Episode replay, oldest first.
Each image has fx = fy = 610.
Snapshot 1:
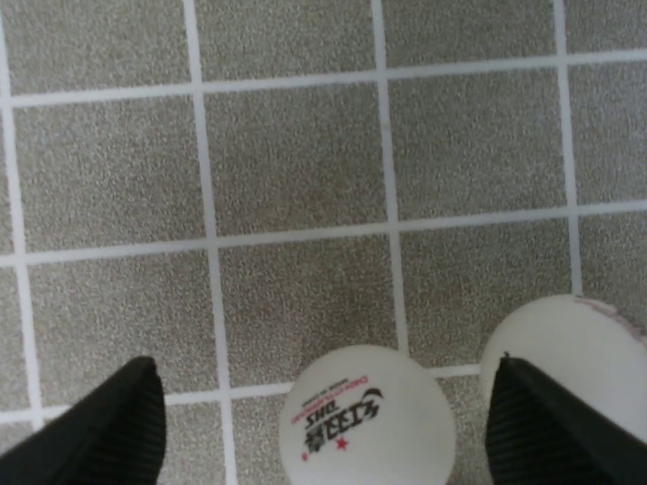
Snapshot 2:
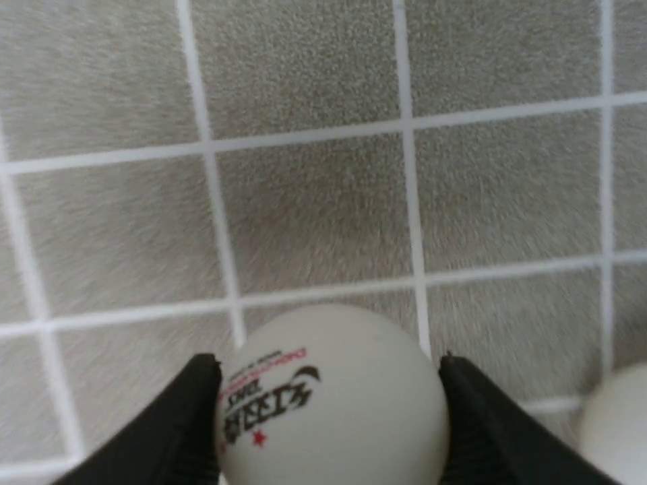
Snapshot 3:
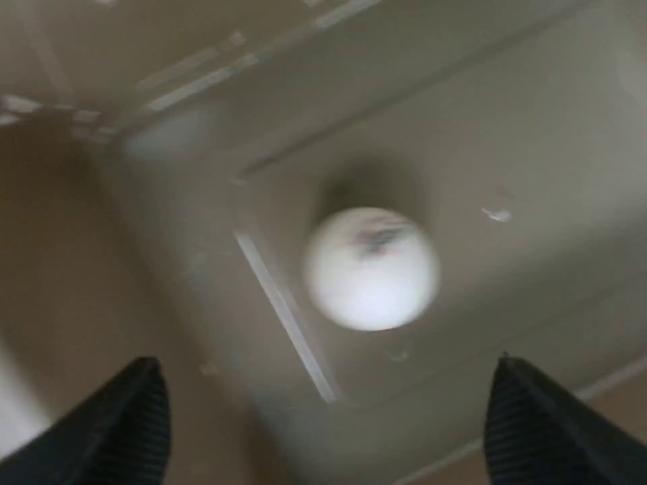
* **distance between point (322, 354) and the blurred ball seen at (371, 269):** 47 millimetres.
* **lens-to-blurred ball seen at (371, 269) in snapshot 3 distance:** 194 millimetres.
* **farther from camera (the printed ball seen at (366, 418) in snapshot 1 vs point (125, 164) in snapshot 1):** Point (125, 164) in snapshot 1.
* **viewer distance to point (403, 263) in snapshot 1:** 158 millimetres.
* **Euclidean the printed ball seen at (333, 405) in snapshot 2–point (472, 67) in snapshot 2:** 96 millimetres.
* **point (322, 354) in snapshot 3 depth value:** 224 millimetres.
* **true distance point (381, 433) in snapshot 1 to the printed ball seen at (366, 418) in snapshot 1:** 4 millimetres.
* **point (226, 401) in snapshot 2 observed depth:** 95 millimetres.
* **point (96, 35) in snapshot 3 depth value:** 194 millimetres.
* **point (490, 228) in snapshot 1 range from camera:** 160 millimetres.
